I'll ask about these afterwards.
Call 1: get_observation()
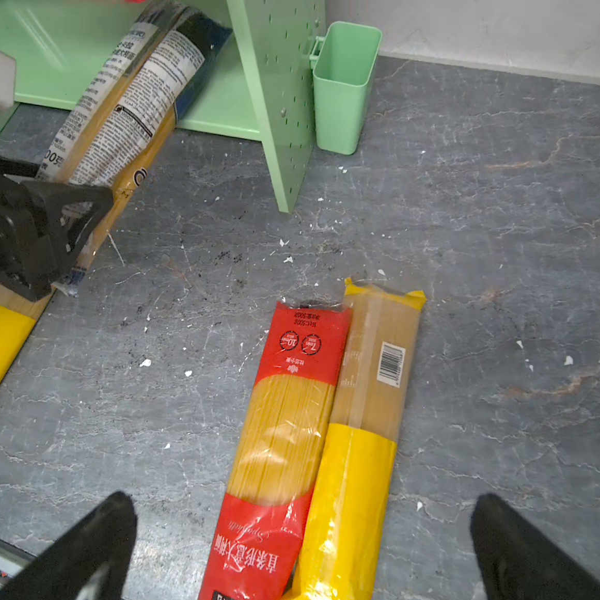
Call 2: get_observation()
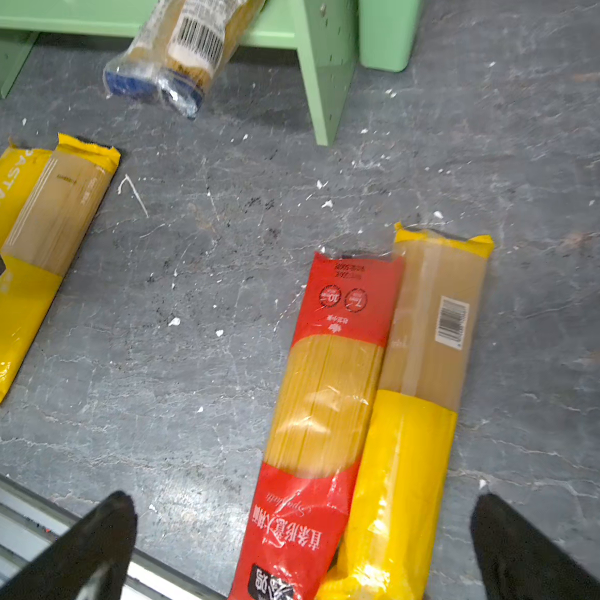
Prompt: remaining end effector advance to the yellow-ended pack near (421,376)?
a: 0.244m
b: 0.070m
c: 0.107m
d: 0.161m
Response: d

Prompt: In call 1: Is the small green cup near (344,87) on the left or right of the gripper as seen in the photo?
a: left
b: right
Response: b

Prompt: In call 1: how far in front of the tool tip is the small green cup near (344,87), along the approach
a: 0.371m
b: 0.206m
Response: a

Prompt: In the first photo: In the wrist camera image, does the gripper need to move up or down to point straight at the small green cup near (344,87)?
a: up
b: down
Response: a

